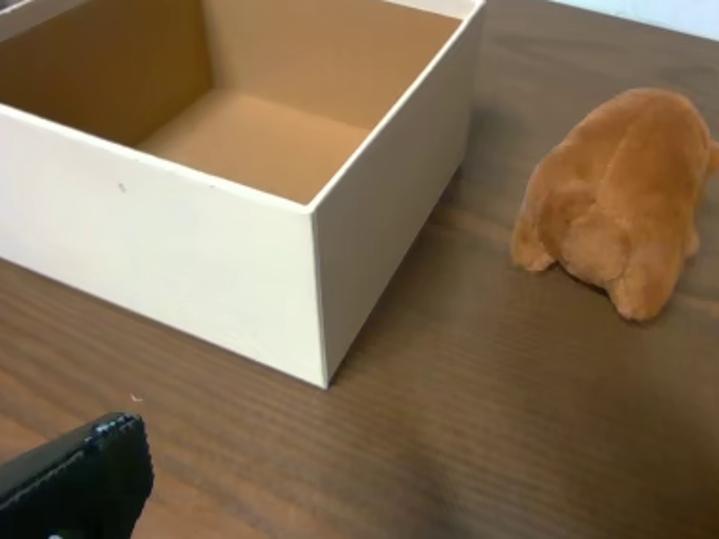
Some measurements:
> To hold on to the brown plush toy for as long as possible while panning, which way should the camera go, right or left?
right
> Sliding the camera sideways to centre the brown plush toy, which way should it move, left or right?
right
